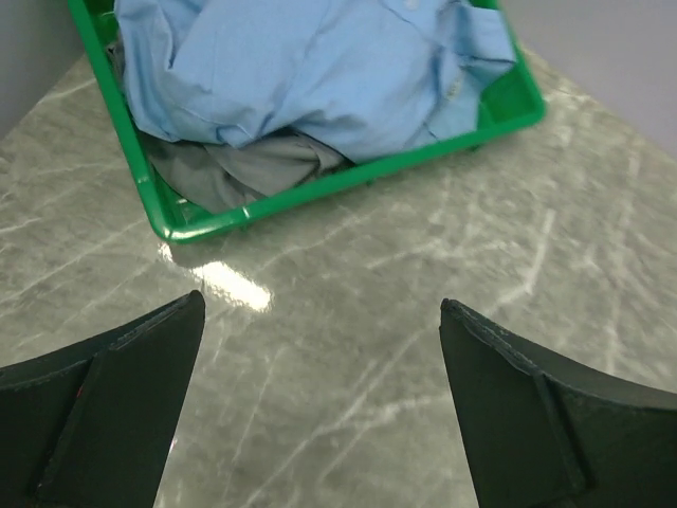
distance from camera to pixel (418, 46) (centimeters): 33
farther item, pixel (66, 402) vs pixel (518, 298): pixel (518, 298)
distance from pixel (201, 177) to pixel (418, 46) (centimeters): 20
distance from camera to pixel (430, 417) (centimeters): 37
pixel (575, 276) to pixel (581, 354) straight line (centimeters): 8
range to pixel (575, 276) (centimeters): 44
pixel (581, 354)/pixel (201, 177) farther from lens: pixel (581, 354)
